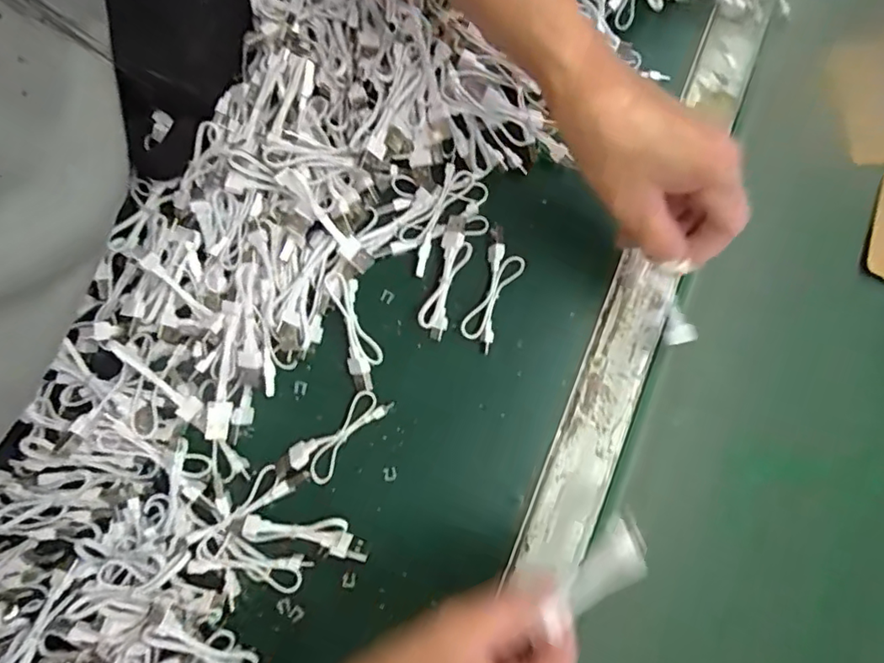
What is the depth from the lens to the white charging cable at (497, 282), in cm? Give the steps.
Edge pixels: (500, 228), (464, 338)
True size parallel to the image plane ~ 7.6 cm
Size in pixels = sqrt((500 - 464)**2 + (338 - 228)**2) = 116 px
Focal length ~ 570 px
Depth = focal length * true size / size in pixels = 570 * 7.6 / 116 = 37.3 cm
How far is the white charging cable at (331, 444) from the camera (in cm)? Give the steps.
Edge pixels: (363, 390), (282, 482)
True size parallel to the image plane ~ 7.5 cm
Size in pixels = sqrt((363 - 282)**2 + (482 - 390)**2) = 123 px
Depth = focal length * true size / size in pixels = 570 * 7.5 / 123 = 34.8 cm
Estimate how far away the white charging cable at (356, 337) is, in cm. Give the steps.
Edge pixels: (340, 273), (372, 389)
True size parallel to the image plane ~ 7.6 cm
Size in pixels = sqrt((372 - 340)**2 + (389 - 273)**2) = 120 px
Depth = focal length * true size / size in pixels = 570 * 7.6 / 120 = 36.1 cm
